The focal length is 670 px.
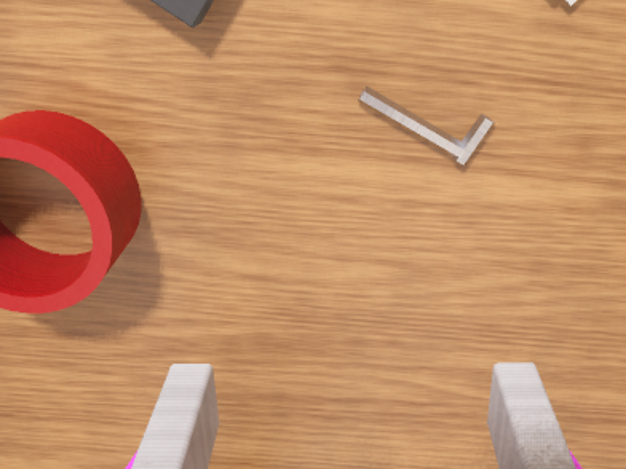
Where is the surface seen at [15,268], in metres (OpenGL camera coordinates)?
(-0.161, -0.019, -0.373)

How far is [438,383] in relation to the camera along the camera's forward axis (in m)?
0.419

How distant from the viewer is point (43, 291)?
1.176 ft

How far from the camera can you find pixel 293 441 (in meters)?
0.447

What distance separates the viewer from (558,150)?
1.145 feet

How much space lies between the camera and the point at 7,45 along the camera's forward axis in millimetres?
347

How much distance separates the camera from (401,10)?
1.064 ft

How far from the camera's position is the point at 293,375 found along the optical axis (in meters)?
0.424

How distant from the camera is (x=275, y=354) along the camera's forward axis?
0.418 metres

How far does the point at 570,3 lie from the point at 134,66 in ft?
0.716

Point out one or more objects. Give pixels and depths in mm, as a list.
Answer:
- hex key [428, 130]: 341 mm

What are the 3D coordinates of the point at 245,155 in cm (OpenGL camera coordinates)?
(-3.6, 4.3, -36.3)
